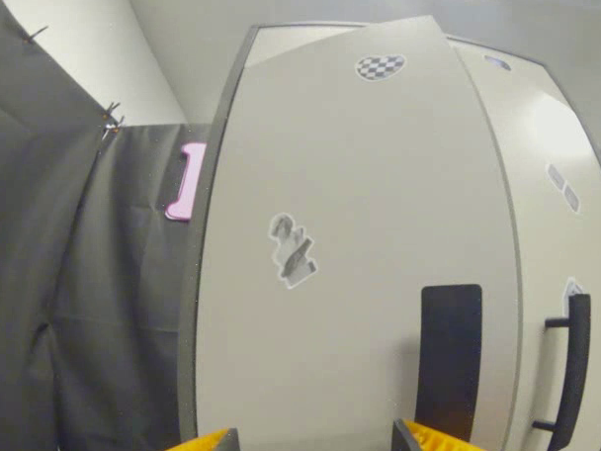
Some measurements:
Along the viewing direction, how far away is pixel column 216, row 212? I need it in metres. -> 0.316m
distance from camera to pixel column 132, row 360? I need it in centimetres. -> 80.2cm
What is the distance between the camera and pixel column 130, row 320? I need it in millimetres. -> 865mm
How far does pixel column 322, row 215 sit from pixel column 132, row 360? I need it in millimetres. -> 916mm
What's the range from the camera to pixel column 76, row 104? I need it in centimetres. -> 97.4cm
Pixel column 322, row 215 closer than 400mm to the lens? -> yes
